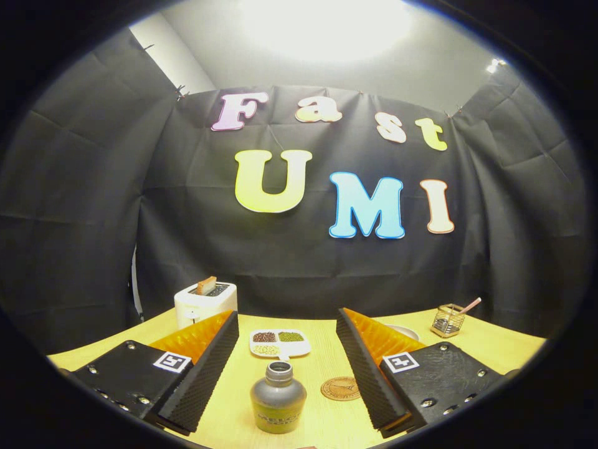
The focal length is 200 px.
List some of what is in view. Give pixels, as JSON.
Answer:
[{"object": "round brown cork-like coaster", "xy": [341, 388]}, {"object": "round vessel", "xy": [404, 330]}, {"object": "pale yellow wooden worktop", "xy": [321, 424]}]

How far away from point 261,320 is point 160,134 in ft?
3.588

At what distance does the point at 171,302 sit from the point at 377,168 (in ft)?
3.515

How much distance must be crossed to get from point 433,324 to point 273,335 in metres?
0.480

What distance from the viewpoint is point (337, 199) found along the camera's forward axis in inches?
29.47

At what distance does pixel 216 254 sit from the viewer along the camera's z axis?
0.697 meters

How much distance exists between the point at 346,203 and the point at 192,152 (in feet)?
2.293

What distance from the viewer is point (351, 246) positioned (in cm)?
72.1

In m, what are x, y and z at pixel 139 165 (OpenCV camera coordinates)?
(-0.713, -0.317, 0.676)

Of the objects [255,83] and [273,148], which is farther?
[255,83]

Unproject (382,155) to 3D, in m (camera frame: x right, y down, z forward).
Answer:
(0.372, -0.351, 0.806)

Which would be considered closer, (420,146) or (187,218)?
(187,218)

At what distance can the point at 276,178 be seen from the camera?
757mm

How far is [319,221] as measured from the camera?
73.1cm

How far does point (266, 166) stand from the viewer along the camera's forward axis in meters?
0.766

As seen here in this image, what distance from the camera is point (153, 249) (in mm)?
681

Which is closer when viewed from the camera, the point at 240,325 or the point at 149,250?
the point at 240,325

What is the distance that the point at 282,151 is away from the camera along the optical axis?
0.788 metres
